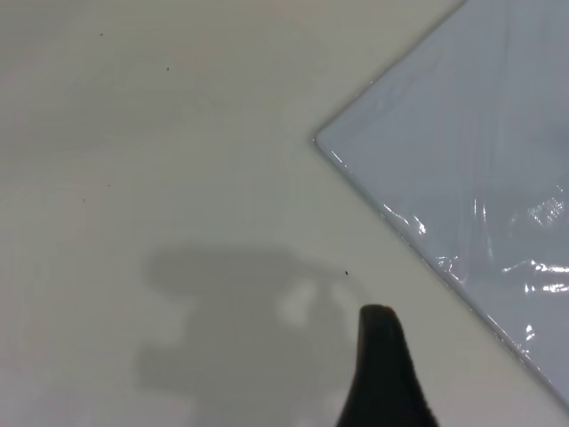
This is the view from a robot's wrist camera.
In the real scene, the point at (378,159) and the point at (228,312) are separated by 14.8 cm, point to point.
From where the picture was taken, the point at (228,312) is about 36.4 cm away.
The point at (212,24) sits 38.8 cm from the camera.
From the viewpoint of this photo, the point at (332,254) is 37.4 cm away.
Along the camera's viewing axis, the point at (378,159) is 38.2 cm out.
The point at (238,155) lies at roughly 37.8 cm from the camera.
